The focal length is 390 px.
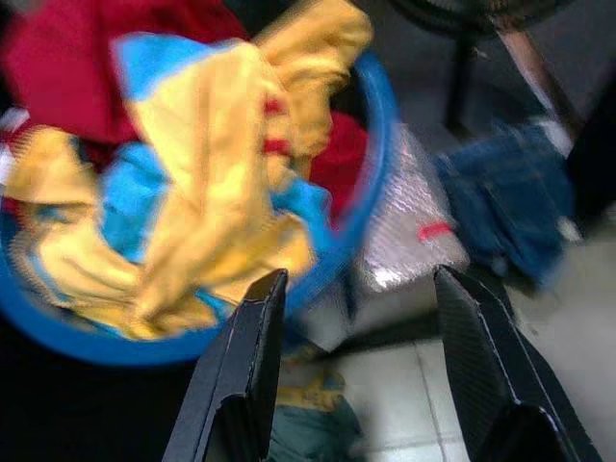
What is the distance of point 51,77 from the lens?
0.248 m

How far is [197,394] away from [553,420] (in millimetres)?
60

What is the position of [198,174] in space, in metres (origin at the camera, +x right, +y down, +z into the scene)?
(-0.063, -0.032, 0.215)

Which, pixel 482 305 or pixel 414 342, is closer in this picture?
pixel 482 305

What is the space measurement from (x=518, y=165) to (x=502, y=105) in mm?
227

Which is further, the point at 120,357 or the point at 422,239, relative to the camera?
the point at 422,239

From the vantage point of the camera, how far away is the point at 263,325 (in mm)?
84

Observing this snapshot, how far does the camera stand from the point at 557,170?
0.672m

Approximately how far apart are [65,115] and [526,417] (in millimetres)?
281

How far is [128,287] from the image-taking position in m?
0.219

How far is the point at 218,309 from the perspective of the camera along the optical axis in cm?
22.7

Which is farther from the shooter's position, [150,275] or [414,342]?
[414,342]

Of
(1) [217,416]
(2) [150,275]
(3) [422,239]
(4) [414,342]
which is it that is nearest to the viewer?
(1) [217,416]

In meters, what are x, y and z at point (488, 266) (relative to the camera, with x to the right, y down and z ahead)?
(0.317, 0.061, 0.707)

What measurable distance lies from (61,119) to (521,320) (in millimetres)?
711

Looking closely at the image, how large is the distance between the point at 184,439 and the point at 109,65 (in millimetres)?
260

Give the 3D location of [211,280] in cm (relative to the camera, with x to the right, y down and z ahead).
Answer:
(-5.8, 2.7, 22.3)

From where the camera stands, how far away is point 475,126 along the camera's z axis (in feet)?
2.728

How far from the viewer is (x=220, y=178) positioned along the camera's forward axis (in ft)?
0.718

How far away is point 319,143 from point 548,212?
0.562 metres

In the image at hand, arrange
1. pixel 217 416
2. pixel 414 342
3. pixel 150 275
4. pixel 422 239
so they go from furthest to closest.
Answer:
pixel 414 342, pixel 422 239, pixel 150 275, pixel 217 416

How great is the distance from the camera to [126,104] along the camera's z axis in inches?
9.63

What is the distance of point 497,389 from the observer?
7.2 cm
